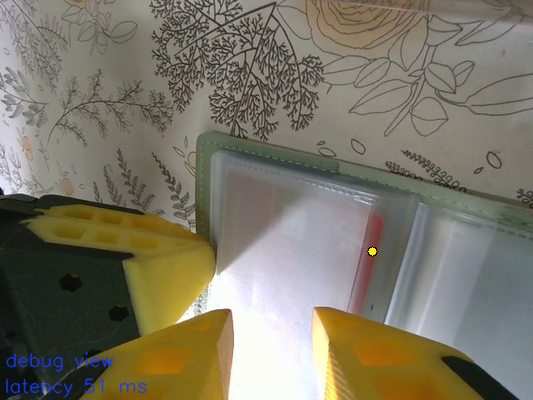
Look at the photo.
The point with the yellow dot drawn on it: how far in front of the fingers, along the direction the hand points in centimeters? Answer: 0.6 centimetres
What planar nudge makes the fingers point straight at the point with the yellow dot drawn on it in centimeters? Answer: right 2.8 centimetres; up 2.1 centimetres
